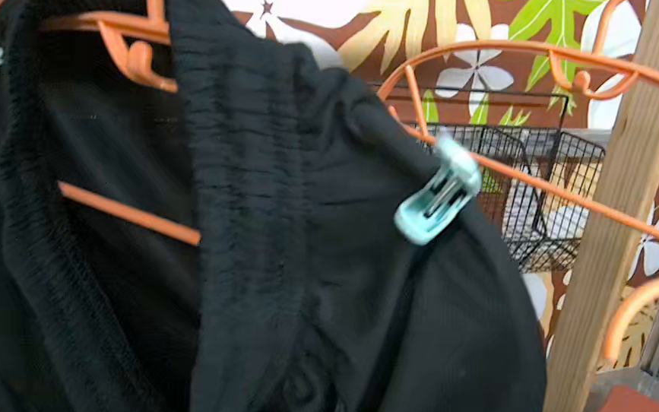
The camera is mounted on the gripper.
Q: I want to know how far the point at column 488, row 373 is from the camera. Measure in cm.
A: The range from the camera to the point at column 488, row 373 is 18.8 cm.
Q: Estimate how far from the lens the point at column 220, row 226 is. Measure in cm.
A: The estimated depth of the point at column 220, row 226 from the camera is 20.1 cm.
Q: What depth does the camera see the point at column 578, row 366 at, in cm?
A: Seen from the camera, the point at column 578, row 366 lies at a depth of 45.8 cm.
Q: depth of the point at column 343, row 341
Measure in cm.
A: The range from the camera to the point at column 343, row 341 is 20.5 cm.
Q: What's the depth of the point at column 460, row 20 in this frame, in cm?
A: From where the picture was taken, the point at column 460, row 20 is about 58.2 cm away.
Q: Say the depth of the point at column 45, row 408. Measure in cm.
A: The depth at the point at column 45, row 408 is 36.2 cm.
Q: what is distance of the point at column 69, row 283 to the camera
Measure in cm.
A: The distance from the camera to the point at column 69, row 283 is 29.6 cm.
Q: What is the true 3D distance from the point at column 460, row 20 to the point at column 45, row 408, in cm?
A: Taking depth into account, the point at column 460, row 20 and the point at column 45, row 408 are 51.9 cm apart.
